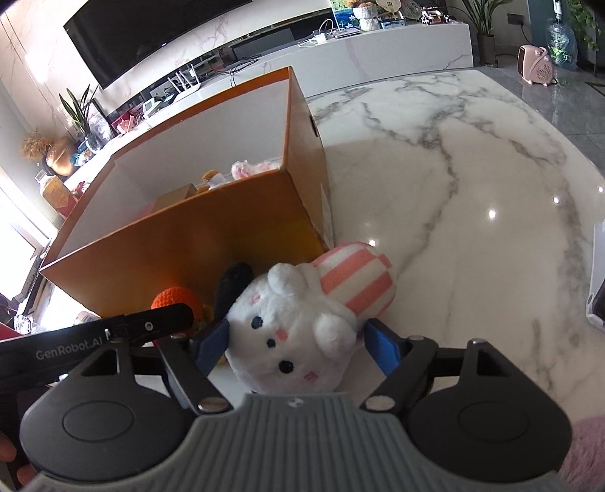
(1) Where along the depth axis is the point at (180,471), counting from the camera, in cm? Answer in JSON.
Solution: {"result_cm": 3.5}
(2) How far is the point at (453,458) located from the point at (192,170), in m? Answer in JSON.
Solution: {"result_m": 0.396}
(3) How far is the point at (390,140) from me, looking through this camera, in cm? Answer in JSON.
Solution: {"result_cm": 30.2}
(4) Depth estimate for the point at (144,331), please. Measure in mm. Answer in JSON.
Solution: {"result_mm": 135}
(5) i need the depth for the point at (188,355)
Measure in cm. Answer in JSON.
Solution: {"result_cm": 7.8}
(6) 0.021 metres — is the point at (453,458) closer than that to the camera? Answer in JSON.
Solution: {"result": false}
